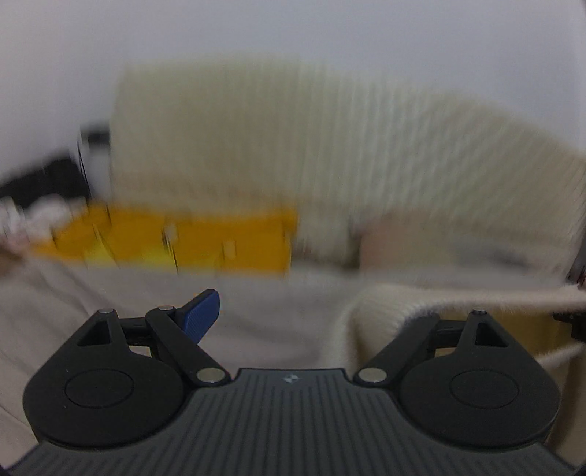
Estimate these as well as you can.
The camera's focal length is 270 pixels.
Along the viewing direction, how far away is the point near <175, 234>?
62 centimetres
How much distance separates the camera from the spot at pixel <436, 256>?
61 centimetres
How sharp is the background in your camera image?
The background is very blurry, while the gripper parts close to the camera look much clearer.
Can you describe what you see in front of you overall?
Two black gripper fingers are at the bottom of the view, with a blurry pale grey surface and what looks like beige fabric around them. Farther back there is a yellow-orange shape, a dark shape at the left, and a large pale, ribbed-looking upright panel against a grey backdrop.
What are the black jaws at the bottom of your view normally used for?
Gripping and holding objects
